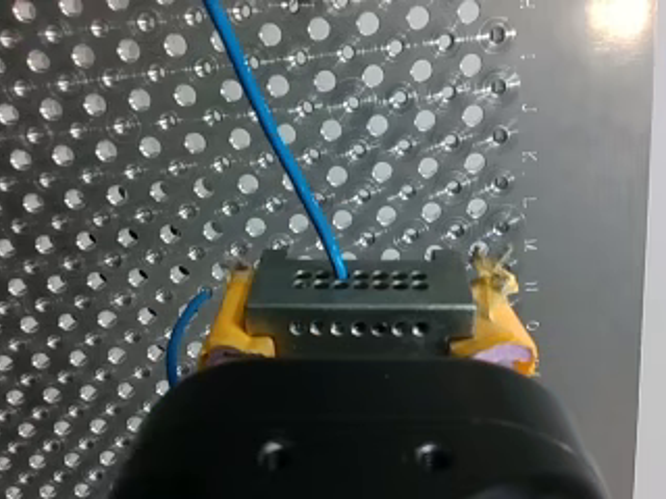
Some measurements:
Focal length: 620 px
Q: What distance separates the point at (15, 373) from the camera, in meters?
A: Around 0.328m
Q: distance from camera to the point at (558, 242), in meters?
A: Around 0.277m
Q: Need depth of the point at (157, 279) from the camera. In meters, please.
A: Around 0.302m
Q: Is it more than 0.1m from the camera to the point at (475, 213)? Reply YES or NO.
A: YES
Q: What distance is the point at (26, 273) from the camera at, in meters?
A: Around 0.308m
Q: Distance from camera to the point at (261, 75): does it exceed 0.1m? Reply YES or NO.
A: YES
